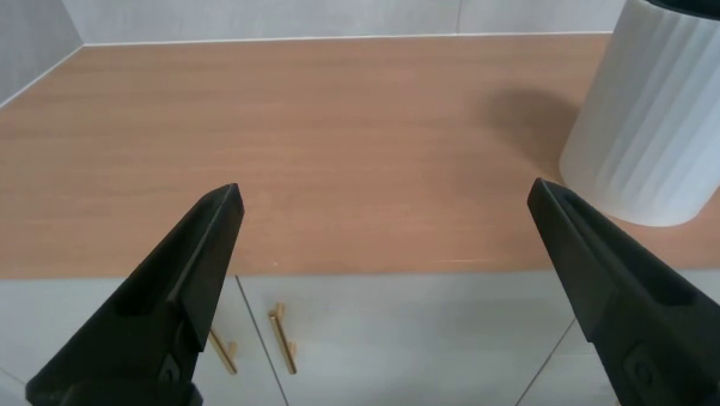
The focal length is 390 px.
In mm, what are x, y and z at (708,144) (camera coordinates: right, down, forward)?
(292, -49, 327)

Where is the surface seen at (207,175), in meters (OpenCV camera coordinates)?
(-0.191, -0.034, 0.488)

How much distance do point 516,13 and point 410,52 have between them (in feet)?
0.78

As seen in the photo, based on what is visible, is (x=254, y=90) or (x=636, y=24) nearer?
(x=636, y=24)

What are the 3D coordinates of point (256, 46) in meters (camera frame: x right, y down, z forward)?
(-0.212, -0.321, 0.804)

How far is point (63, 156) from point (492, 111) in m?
0.61

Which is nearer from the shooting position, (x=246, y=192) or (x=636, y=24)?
(x=636, y=24)

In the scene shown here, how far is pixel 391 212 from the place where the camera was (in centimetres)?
43.1

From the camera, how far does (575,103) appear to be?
59.4cm

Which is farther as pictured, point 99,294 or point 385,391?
point 385,391

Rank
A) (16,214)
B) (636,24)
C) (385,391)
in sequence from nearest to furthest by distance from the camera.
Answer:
(636,24) < (16,214) < (385,391)

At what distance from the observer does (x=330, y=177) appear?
477 mm

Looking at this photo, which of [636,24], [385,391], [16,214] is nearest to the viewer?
[636,24]

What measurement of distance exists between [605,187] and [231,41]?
748 millimetres

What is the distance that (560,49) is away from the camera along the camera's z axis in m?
0.76

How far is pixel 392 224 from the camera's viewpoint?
419 millimetres

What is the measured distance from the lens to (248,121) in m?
0.58

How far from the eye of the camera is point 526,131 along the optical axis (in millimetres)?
541

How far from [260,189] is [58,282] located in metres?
0.22

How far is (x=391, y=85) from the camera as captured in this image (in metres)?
0.65

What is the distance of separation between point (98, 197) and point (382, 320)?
368 millimetres

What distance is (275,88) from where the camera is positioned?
0.66 metres

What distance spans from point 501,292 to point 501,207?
92 mm
